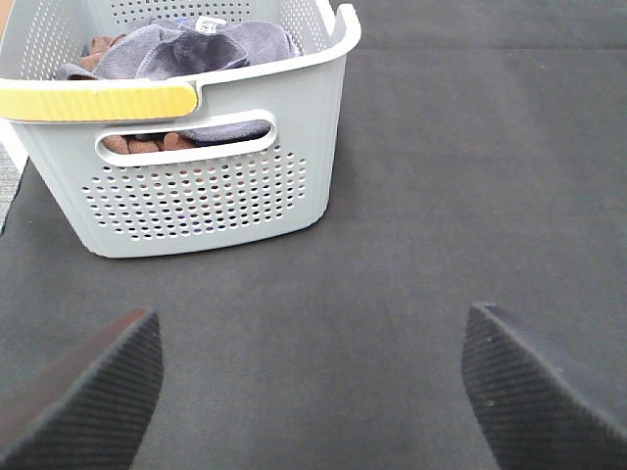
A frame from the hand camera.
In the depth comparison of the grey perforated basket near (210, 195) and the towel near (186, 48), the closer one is the grey perforated basket.
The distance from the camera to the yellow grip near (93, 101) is twenty-nine centimetres.
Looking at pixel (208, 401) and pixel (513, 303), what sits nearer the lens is pixel (208, 401).
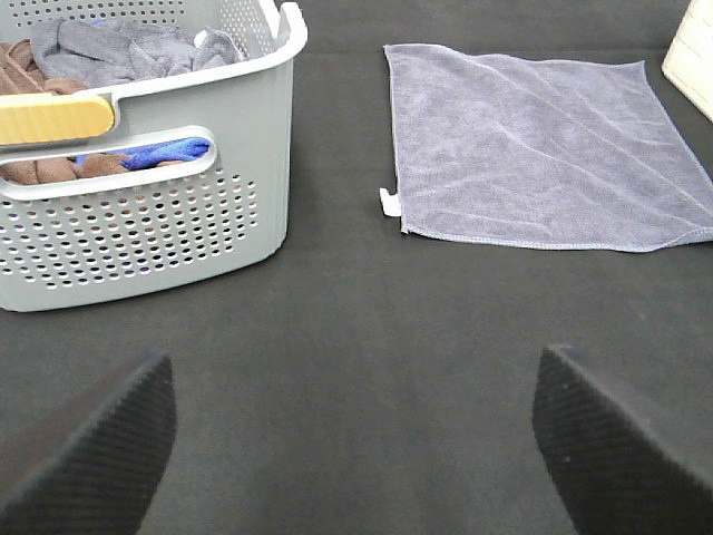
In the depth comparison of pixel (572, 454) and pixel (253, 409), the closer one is pixel (572, 454).
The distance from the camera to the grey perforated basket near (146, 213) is thirty-six centimetres.
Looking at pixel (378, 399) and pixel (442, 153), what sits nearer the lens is pixel (378, 399).
